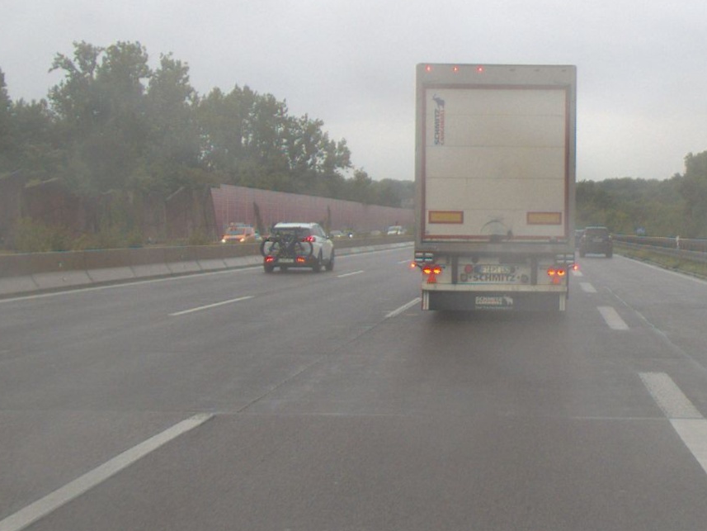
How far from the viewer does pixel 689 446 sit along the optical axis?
9.14m

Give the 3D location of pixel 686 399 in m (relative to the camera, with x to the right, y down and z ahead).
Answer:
(2.96, 1.14, 11.65)

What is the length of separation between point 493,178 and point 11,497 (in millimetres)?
13521

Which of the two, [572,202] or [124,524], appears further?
[572,202]

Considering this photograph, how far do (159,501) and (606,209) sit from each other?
45.0 feet

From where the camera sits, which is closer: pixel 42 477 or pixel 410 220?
pixel 42 477

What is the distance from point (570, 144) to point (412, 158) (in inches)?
95.8

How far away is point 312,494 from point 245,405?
3821 millimetres

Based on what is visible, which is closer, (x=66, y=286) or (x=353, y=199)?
(x=353, y=199)

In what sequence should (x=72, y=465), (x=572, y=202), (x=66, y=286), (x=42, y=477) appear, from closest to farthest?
1. (x=42, y=477)
2. (x=72, y=465)
3. (x=572, y=202)
4. (x=66, y=286)

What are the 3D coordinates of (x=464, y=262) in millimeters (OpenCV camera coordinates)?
(1711, -42, 20497)

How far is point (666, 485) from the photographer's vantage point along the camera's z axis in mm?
7854

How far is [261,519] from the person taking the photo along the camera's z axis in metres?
7.08

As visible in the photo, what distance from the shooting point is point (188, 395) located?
40.5 feet

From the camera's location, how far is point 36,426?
10389mm

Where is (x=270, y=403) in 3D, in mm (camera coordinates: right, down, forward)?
(-700, 1125, 11656)

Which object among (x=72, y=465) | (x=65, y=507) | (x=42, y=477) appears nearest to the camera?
(x=65, y=507)

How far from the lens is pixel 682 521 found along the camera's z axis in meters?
6.85

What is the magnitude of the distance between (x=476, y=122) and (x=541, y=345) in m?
4.61

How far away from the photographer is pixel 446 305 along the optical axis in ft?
67.2

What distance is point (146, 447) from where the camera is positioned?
30.7 ft

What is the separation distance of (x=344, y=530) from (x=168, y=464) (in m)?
2.13

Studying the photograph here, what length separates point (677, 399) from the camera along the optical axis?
38.2 ft
